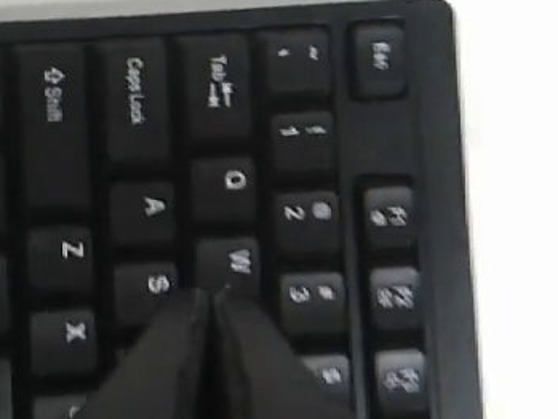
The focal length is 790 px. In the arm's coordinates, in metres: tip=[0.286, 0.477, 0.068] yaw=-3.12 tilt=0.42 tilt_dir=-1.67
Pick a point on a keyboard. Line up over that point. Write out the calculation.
Keyboard: pixel (64, 173)
Going straight down, the gripper lands at: (183, 319)
Gap right in the picture: about -0.028 m
Gap up in the picture: about 0.036 m
Picture right, in the arm's axes = (cos(yaw), sin(yaw)) = (cos(-3.12), sin(-3.12)) = (-1.000, -0.022)
Picture up, in the arm's axes = (-sin(yaw), cos(yaw)) = (0.022, -1.000)
Move = gap right * picture right + gap up * picture up = -0.028 * (-1.000, -0.022) + 0.036 * (0.022, -1.000) = (0.029, -0.035) m
Target = tip + move = (0.286, 0.477) + (0.029, -0.035) = (0.315, 0.442) m
Length of the move = sqrt(0.029^2 + (-0.035)^2) = 0.045 m
Lined up to begin with (within 0.02 m)? 0.045 >= 0.02, so no
